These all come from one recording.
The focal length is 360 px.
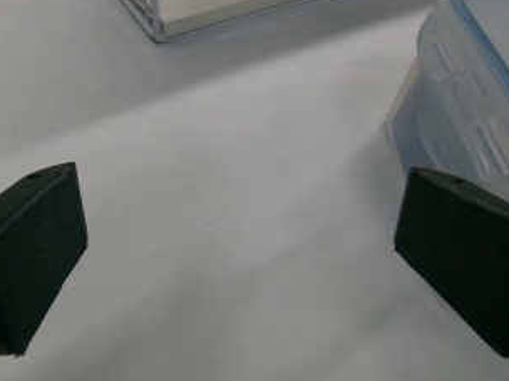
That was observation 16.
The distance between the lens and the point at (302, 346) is 13 centimeters.
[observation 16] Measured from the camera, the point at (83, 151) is 17 centimeters away.
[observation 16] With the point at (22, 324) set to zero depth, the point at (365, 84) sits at 15 centimeters.
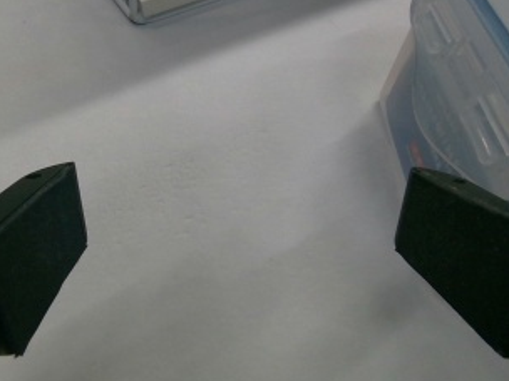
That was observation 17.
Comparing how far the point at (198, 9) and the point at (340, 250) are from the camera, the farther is the point at (198, 9).
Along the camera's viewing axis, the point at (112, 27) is 20 centimeters out.
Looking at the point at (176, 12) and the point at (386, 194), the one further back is the point at (176, 12).
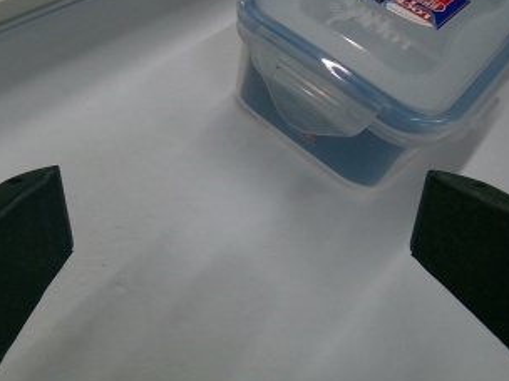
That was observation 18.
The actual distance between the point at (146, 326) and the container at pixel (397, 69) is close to 12 centimeters.
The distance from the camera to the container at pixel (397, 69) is 13 centimeters.
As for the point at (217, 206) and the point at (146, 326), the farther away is the point at (217, 206).
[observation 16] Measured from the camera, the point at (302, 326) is 13 centimeters away.
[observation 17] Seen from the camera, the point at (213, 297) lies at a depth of 13 centimeters.
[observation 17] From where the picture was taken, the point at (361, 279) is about 13 centimeters away.
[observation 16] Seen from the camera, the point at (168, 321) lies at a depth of 13 centimeters.
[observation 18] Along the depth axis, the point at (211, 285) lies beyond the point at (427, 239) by 4 centimeters.
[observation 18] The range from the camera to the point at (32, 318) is 11 centimeters.
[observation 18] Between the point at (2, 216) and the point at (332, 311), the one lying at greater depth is the point at (332, 311).
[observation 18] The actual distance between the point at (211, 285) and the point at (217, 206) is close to 3 centimeters.
